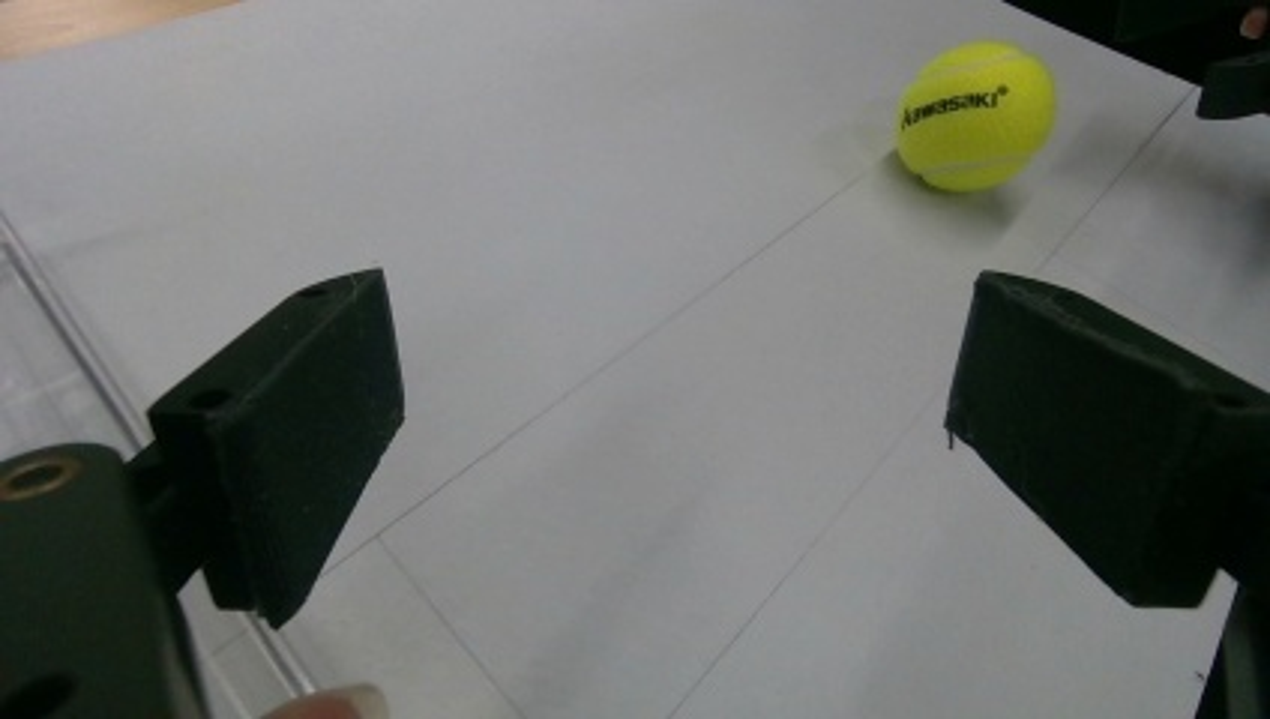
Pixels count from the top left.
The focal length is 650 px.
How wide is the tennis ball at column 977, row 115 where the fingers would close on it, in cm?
Somewhere near 6.3 centimetres.

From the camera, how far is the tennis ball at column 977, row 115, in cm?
Its depth is about 28.0 centimetres.

